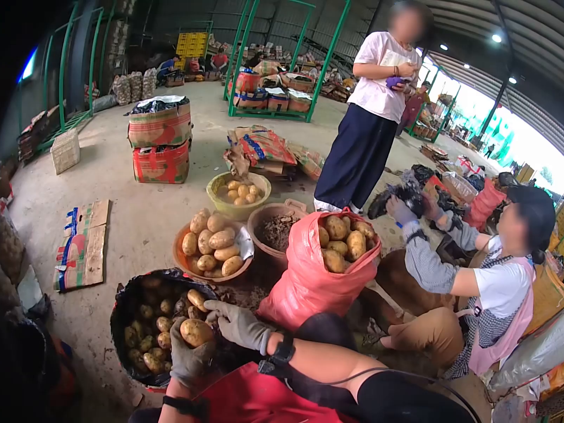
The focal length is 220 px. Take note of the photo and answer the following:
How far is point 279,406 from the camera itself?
1.305 ft

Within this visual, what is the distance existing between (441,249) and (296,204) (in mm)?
1032

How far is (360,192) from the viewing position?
142.6cm

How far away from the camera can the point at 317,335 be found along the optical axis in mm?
425

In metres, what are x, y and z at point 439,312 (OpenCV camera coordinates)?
(0.466, 0.306, 0.473)

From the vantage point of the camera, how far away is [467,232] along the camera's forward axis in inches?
27.51

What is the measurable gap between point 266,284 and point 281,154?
98.7 centimetres

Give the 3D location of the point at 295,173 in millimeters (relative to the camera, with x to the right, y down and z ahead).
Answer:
(101, -299, 1685)

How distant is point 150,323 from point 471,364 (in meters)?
1.30

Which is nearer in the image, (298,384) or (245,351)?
(298,384)

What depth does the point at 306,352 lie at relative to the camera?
0.37m

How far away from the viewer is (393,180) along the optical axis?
2.31m

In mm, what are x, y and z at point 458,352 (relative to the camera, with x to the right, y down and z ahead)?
(611, 510, 454)

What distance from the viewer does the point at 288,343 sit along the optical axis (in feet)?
1.23

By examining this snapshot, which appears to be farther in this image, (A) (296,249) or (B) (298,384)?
(A) (296,249)

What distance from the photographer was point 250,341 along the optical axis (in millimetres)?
373

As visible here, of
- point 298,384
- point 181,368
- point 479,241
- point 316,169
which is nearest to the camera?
point 181,368

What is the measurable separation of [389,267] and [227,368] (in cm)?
105.3

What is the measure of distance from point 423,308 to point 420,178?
191.3cm

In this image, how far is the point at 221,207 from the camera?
4.126 ft

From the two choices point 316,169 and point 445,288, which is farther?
point 316,169

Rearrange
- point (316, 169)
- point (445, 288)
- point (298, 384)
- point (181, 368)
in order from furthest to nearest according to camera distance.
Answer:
point (316, 169), point (445, 288), point (298, 384), point (181, 368)

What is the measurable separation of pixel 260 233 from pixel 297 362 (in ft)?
2.70
